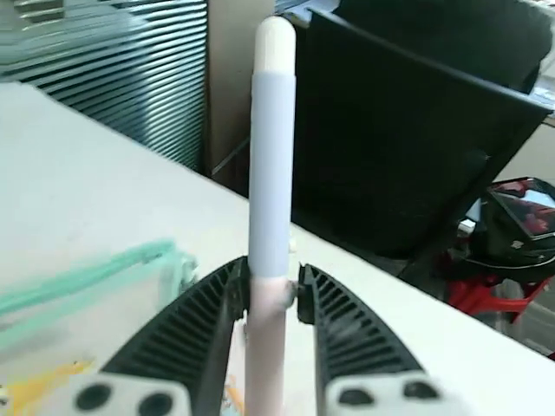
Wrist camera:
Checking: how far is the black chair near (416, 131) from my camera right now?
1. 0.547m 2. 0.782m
2. 0.782m
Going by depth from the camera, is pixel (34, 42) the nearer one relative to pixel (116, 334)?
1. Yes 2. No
2. No
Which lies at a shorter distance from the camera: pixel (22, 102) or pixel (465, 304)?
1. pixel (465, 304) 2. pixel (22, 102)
2. pixel (22, 102)
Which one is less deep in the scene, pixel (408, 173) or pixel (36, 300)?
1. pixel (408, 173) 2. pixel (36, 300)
2. pixel (36, 300)
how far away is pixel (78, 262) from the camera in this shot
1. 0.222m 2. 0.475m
2. 0.475m
